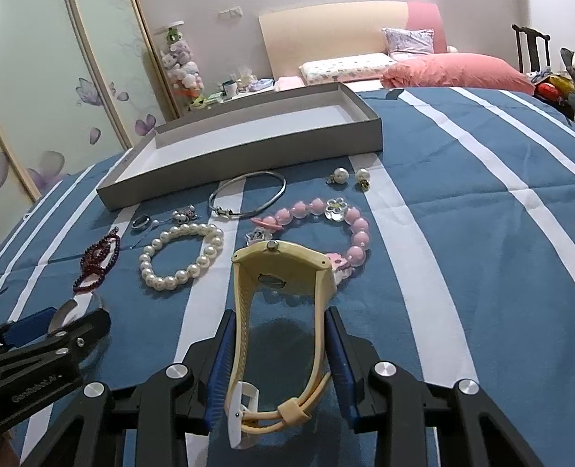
More than 56 cm between the camera and the spot at (473,125)? Answer: no
Taking the spot at (213,178) as the reference, how far behind it is the spot at (152,50) in depth, in cm? No need to be exact. Digits only. Answer: 147
How much greater is the camera distance to the spot at (203,32) than to the spot at (431,218), in cm? No need to be exact. Digits only. Answer: 158
Tell me the distance between the spot at (213,178) and the spot at (152,50). Use cm. No need to be exact. Digits only. Answer: 228
Is the spot at (282,367) or is the spot at (418,207) the farther one from the camera? Answer: spot at (418,207)
how far apart the spot at (473,125) and the spot at (203,32)
Use cm. No need to be exact. Digits only. Answer: 226
